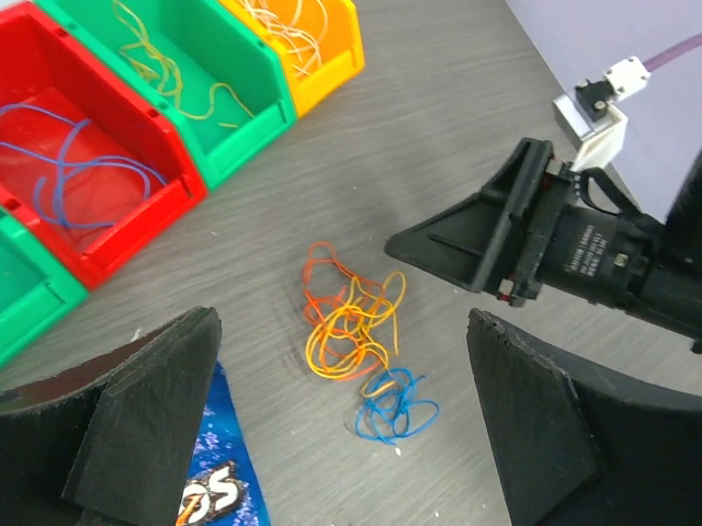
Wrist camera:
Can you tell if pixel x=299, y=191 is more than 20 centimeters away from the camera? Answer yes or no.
Yes.

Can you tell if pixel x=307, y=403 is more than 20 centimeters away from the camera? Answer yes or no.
Yes.

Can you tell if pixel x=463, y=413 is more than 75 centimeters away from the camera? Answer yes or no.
No.

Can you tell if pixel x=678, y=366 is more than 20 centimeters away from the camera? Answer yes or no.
Yes.

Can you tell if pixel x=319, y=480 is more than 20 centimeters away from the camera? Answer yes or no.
Yes.

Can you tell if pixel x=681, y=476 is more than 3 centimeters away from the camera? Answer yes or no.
Yes.

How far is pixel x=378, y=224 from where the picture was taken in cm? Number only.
45.1

